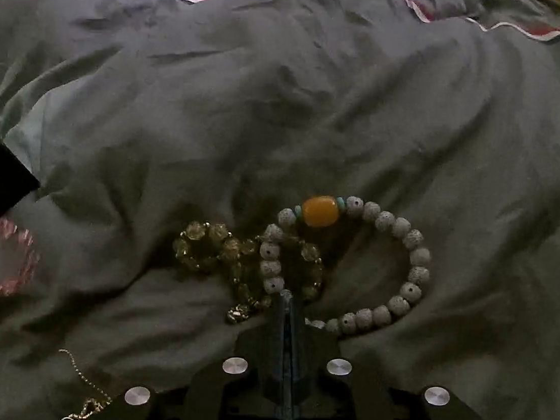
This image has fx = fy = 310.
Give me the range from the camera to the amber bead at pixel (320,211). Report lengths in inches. Roughly 4.9 inches.
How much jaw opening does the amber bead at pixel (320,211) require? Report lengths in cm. Roughly 1.5 centimetres.
